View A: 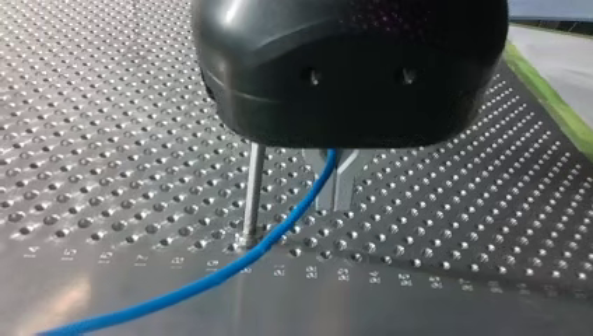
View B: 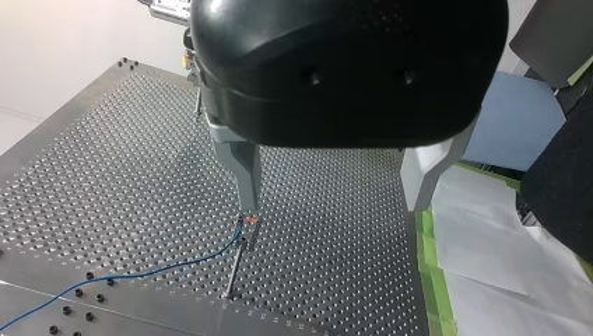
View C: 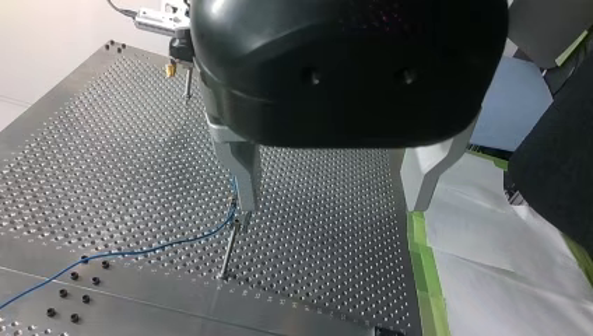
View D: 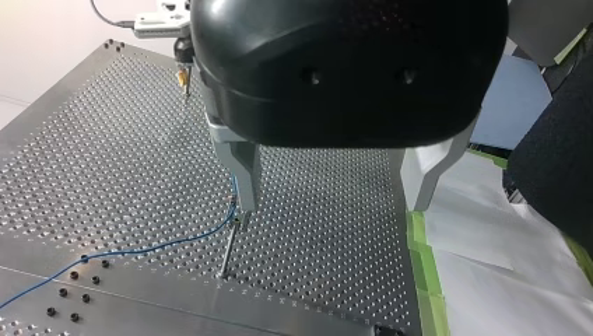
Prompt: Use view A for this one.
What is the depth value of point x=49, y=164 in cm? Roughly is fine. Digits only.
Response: 30

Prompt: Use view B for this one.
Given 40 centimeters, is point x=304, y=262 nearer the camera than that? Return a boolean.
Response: False

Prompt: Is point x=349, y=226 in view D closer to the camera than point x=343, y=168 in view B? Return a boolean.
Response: True

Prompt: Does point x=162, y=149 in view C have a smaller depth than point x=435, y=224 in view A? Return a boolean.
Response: False

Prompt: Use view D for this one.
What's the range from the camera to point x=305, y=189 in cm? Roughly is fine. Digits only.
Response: 88

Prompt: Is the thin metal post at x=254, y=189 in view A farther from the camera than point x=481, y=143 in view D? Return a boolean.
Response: False

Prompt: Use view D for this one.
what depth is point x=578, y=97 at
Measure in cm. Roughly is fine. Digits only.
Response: 95

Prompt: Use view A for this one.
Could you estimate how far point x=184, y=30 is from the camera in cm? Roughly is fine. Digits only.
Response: 52

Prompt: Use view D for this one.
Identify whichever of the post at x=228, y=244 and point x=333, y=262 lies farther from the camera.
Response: point x=333, y=262

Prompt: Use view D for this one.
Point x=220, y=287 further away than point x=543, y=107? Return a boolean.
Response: False

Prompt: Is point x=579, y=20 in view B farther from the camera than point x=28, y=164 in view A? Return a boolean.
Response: True

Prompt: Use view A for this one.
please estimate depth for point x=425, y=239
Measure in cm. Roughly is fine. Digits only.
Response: 30

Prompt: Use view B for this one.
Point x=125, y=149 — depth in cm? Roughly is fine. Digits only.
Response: 85

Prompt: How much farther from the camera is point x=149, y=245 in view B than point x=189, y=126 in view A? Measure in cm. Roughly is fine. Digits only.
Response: 32

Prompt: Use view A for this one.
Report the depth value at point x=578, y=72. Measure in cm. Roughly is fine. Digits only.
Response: 65

